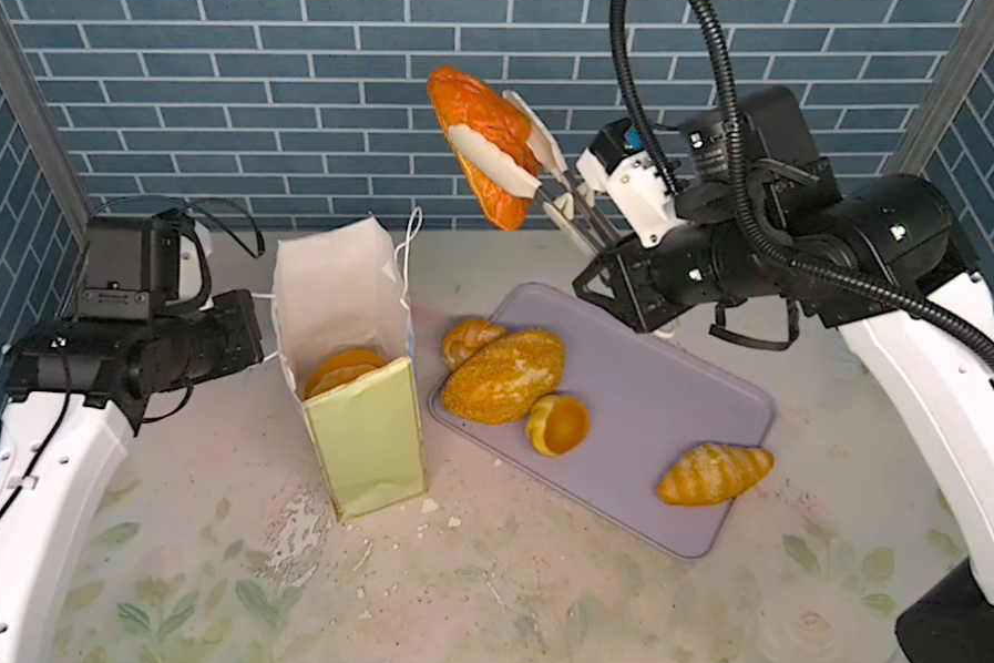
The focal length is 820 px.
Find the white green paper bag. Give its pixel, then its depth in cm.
(342, 288), 93.2 cm
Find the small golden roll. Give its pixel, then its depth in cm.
(462, 342), 104.3 cm
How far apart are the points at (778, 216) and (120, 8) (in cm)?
86.2
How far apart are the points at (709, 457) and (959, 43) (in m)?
0.616
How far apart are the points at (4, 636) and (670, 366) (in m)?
0.855
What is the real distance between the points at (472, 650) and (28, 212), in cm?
81.8
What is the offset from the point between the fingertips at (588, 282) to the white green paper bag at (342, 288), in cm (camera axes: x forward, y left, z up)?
24.7, 23.9, 0.0
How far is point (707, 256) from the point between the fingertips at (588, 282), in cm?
14.5
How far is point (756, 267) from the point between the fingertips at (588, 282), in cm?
19.0
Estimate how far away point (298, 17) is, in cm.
101.2
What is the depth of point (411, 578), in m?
0.907
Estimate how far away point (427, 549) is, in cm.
92.5
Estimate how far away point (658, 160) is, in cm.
57.6
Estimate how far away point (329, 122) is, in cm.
113.4
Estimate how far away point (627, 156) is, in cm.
58.2
